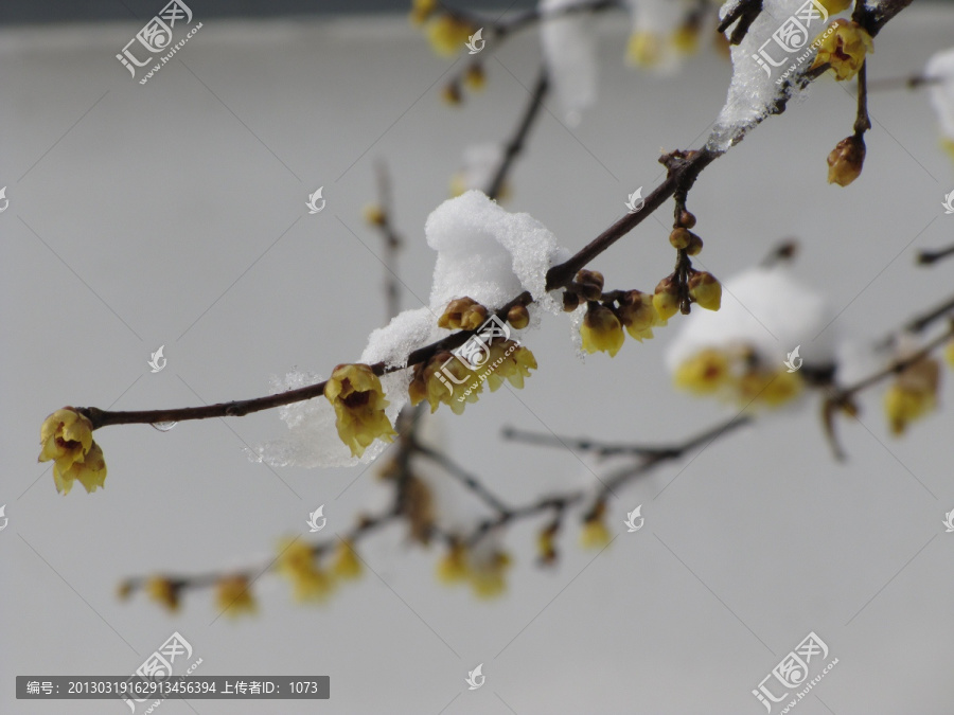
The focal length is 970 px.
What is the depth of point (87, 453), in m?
0.229
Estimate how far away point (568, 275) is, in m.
0.223
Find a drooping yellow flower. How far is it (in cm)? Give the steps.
Pixel: (358, 407)
Opposite edges: (346, 364), (369, 444)
Span in the image = √((369 - 346)² + (444 - 364)²) = 83 px
Physical span ≈ 1.9 cm
Distance = focal length × physical span / span in the image = 970 × 1.9 / 83 = 22.2 cm
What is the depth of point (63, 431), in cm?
22.3
